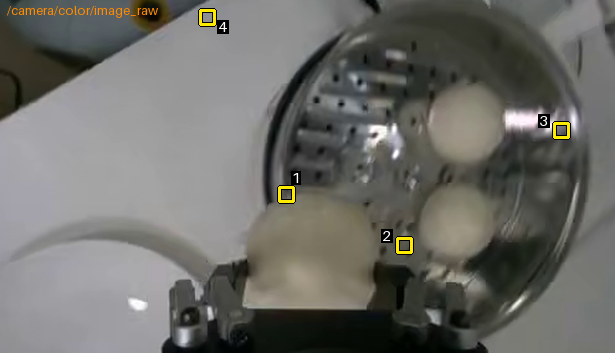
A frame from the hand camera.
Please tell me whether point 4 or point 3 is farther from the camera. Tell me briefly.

The more distant is point 4.

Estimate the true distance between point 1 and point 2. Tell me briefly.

About 5.4 inches.

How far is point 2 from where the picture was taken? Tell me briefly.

The depth is 16.6 inches.

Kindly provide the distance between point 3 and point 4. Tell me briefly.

It comes to 16.2 inches.

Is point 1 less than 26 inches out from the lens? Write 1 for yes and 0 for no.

1

